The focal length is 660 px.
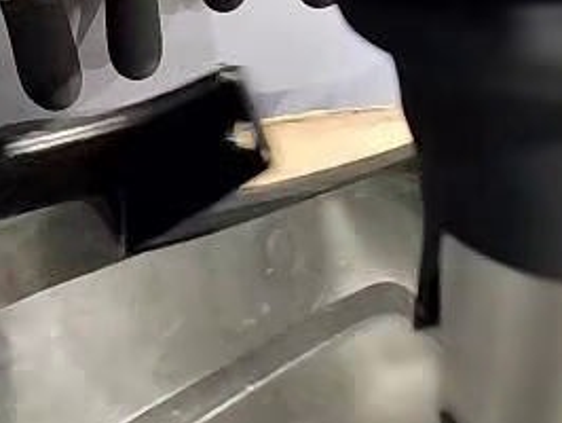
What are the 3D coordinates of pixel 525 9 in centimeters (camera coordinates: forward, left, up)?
(5.4, -1.9, 1.6)

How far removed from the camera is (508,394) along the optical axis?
0.074 meters

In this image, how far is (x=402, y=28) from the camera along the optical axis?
61 millimetres

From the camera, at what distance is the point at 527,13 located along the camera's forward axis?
0.054 m

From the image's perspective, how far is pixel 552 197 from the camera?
61mm

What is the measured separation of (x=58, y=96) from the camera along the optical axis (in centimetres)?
13.1

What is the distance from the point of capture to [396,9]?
2.38 inches

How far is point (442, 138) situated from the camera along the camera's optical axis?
6.5 centimetres

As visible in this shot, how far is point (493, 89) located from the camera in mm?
58

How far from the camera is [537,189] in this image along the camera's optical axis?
61 mm
